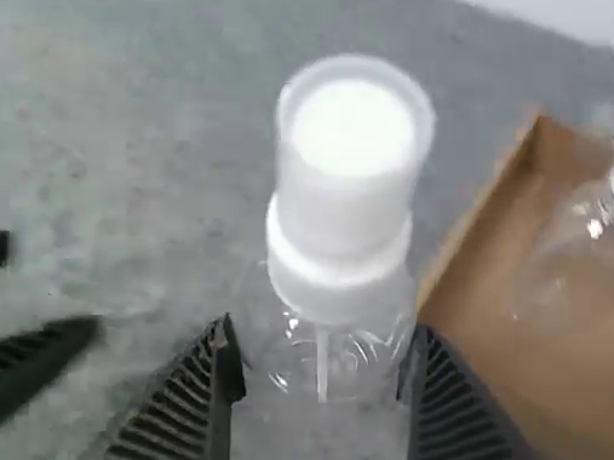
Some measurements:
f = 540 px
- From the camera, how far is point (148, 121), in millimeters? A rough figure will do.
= 424
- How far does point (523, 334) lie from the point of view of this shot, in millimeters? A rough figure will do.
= 334
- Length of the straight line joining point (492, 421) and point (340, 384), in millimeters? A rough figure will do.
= 35
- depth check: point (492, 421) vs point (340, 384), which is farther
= point (340, 384)
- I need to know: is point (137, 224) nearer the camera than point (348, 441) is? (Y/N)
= N
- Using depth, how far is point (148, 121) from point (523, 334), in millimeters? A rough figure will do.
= 308
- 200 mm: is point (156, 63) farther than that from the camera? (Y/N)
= Y
